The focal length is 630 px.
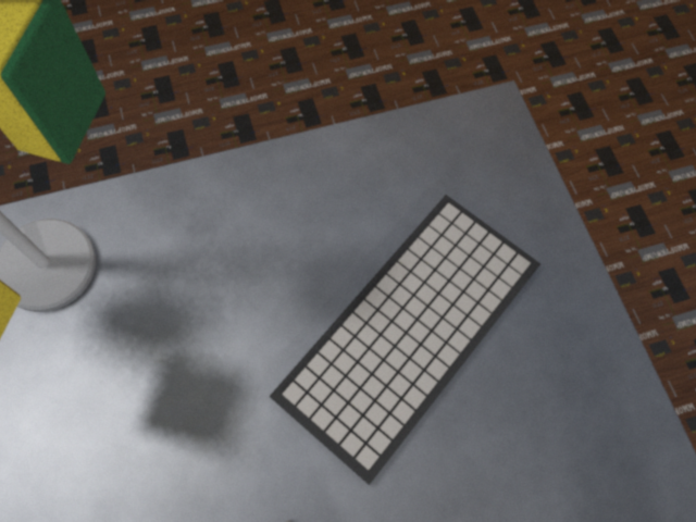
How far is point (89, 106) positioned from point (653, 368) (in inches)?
23.77

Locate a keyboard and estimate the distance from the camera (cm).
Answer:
(405, 337), 66.1 cm

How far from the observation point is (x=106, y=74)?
1817mm

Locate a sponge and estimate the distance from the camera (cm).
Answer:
[29, 74], 31.9 cm

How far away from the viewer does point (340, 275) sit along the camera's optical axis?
700 millimetres

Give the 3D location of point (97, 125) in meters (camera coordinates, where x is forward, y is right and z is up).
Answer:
(1.754, -0.706, 0.382)

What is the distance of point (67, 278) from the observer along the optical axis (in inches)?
26.13

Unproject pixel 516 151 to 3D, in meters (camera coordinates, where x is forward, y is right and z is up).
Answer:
(0.771, 0.201, 0.131)

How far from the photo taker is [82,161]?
5.611 feet

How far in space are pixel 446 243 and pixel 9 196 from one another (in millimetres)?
1405

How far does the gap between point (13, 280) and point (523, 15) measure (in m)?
1.779

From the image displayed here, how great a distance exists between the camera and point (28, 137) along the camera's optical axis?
14.24 inches

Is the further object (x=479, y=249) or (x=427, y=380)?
(x=479, y=249)

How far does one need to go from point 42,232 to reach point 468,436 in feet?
1.650

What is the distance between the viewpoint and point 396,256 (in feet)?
2.287

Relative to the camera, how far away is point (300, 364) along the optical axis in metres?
0.647

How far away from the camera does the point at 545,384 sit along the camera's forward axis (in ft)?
2.200
